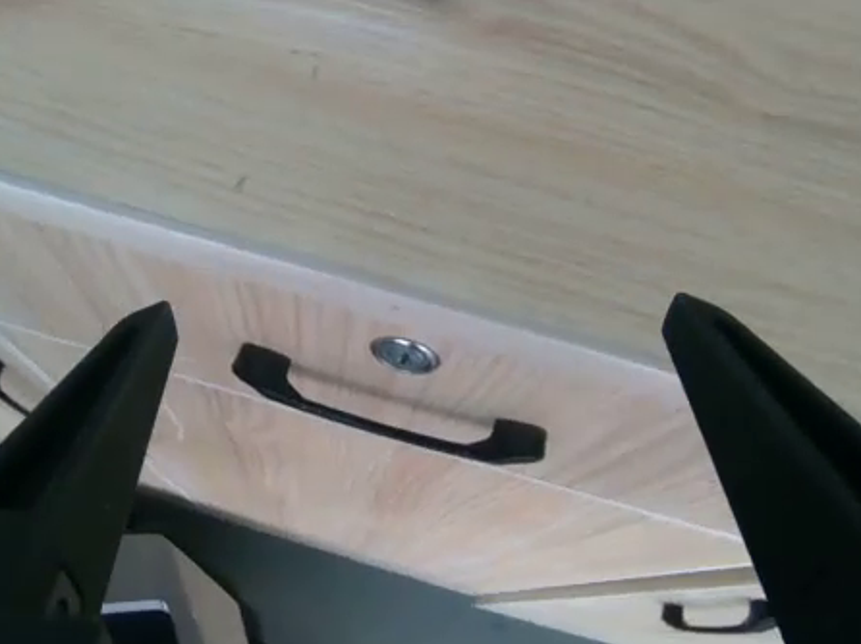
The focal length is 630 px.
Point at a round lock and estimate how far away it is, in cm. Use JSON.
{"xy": [404, 355], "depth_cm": 23.3}
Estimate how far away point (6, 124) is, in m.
0.198
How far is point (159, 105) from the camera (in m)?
0.206
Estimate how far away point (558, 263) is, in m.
0.207
